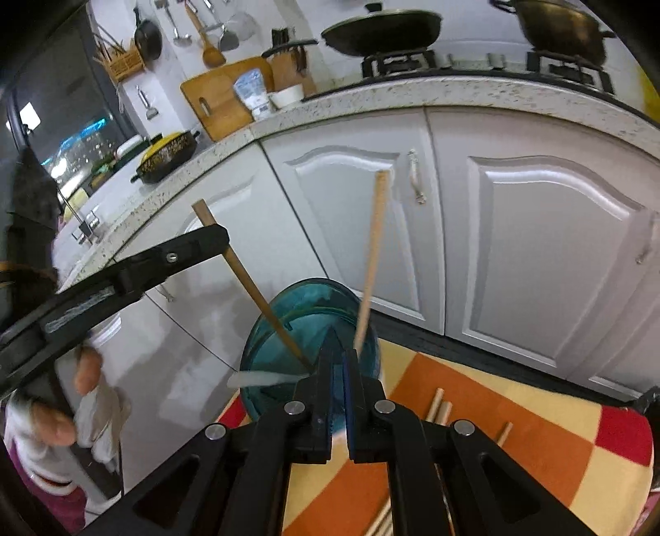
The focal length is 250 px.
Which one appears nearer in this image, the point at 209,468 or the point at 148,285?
the point at 209,468

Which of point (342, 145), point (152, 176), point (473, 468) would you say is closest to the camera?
point (473, 468)

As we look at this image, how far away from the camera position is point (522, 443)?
6.57 inches

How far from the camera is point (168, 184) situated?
0.421 metres

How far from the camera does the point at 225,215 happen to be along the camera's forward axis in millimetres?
578

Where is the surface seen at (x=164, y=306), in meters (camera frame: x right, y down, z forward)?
(-0.405, 0.032, 0.516)

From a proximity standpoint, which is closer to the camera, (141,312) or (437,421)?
(437,421)

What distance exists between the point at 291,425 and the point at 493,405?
0.785 ft

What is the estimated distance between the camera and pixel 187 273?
545 mm

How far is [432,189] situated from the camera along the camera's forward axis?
1.332 feet

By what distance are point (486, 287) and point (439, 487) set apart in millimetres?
554

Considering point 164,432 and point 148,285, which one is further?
point 164,432

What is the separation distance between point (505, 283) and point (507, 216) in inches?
6.47

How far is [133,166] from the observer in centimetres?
69.3

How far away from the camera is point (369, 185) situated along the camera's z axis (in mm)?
494

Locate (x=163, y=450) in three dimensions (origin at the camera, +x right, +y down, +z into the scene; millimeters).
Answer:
(-556, 519, 574)

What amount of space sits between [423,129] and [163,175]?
2.679 ft

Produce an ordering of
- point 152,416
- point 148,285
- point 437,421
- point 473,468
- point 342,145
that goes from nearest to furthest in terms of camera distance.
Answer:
1. point 473,468
2. point 148,285
3. point 437,421
4. point 342,145
5. point 152,416

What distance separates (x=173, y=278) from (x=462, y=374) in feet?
1.977

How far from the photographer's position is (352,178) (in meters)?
0.505

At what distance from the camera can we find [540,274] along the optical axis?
0.365m

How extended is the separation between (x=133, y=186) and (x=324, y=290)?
3.424 feet

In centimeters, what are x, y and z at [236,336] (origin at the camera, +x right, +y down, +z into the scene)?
(-28.5, 13.1, 71.3)
